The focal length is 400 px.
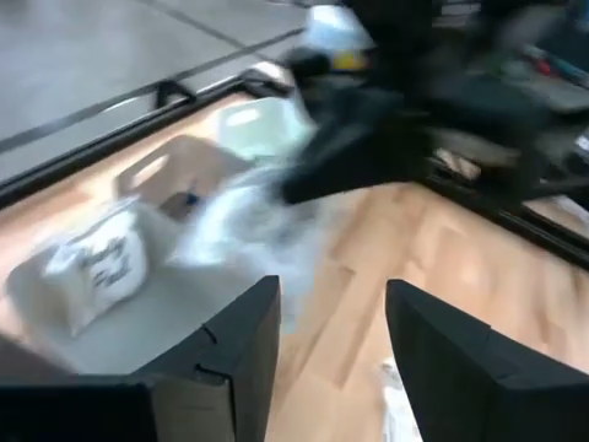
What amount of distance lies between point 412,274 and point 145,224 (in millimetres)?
346

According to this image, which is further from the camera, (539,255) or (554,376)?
(539,255)

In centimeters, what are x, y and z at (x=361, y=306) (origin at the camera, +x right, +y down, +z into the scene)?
(7.9, 10.1, 46.9)

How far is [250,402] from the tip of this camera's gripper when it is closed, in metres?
0.045

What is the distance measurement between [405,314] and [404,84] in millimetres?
166

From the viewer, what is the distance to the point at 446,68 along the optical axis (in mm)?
218

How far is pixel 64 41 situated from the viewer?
2.481 metres

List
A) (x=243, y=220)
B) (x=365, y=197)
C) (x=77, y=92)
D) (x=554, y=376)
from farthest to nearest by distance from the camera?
1. (x=77, y=92)
2. (x=365, y=197)
3. (x=243, y=220)
4. (x=554, y=376)

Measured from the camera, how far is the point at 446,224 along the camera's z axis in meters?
0.641

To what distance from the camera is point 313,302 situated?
454 mm

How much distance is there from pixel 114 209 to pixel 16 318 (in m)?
0.127

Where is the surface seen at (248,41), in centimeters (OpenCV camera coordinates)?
(-36.9, -144.3, 319.4)

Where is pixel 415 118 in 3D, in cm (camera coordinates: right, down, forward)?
(6.3, -5.3, 20.5)

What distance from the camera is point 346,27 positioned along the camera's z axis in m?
0.534

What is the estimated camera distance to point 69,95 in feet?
6.877

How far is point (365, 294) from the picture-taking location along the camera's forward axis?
19.11 inches

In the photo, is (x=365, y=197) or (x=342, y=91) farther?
(x=365, y=197)

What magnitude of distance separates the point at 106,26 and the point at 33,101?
111.8cm

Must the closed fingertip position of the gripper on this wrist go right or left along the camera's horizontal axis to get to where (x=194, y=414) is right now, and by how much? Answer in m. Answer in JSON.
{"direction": "left", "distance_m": 0.022}

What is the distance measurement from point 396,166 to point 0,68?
102.02 inches

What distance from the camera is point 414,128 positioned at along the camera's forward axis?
0.208m

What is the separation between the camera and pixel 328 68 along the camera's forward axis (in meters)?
0.269

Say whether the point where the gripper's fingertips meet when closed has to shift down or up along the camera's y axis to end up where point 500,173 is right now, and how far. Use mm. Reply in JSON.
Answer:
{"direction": "up", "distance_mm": 44}

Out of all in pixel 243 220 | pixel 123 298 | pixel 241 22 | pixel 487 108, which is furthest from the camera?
pixel 241 22

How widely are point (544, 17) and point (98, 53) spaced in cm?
280.5

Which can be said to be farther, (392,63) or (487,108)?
(392,63)

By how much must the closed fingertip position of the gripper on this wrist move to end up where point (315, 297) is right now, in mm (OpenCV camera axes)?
(14, 69, 351)
